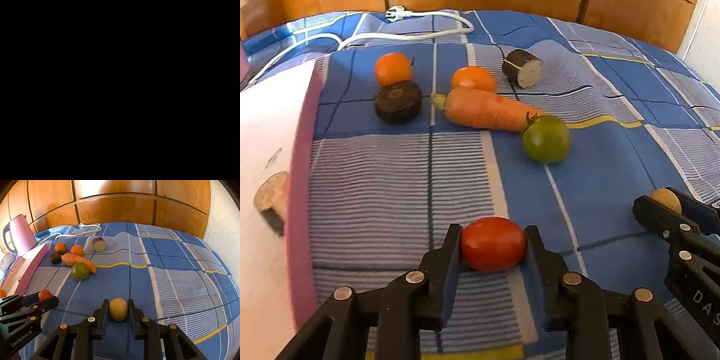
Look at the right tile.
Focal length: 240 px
**Question:** Verify: width of the green tomato @ 546,139 > 0.65 inches? Answer yes or no.
**Answer:** yes

**Question:** teleop here, will the red tomato @ 493,243 fit between the pads at 2 inches open? Answer yes or no.
**Answer:** yes

**Question:** Which is farther away in this picture, the red tomato @ 493,243 or the pink-rimmed white box @ 301,145?
**Answer:** The pink-rimmed white box is farther.

